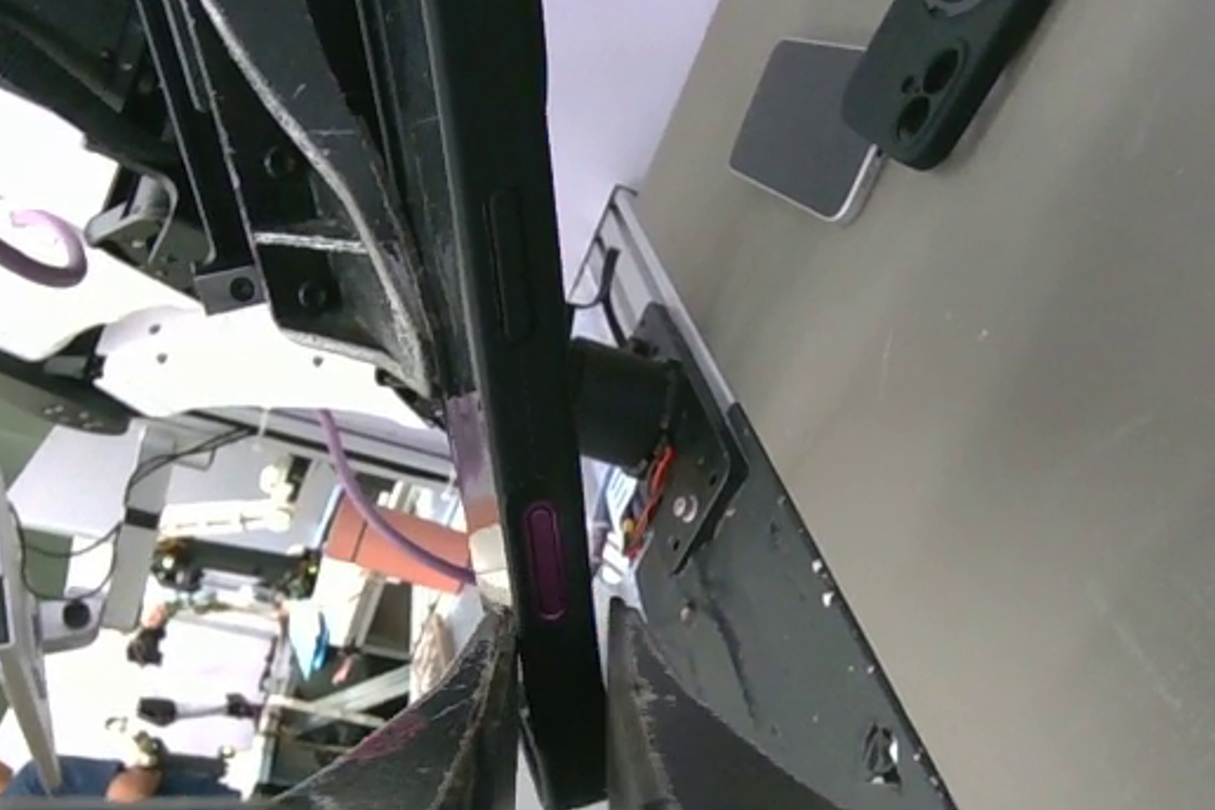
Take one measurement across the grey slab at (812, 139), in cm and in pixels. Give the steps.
Physical size ≈ 7.1 cm
Endpoints: (788, 199), (850, 47)
Size in the image = √((850 − 788)² + (199 − 47)²) = 164 px
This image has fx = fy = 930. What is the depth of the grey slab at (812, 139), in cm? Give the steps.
Distance = focal length × physical size / size in the image = 930 × 7.1 / 164 = 40.3 cm
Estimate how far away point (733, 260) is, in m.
0.501
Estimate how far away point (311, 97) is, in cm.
17.5
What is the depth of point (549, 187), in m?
0.105
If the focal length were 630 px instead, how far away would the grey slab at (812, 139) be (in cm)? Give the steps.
Distance = focal length × physical size / size in the image = 630 × 7.1 / 164 = 27.3 cm
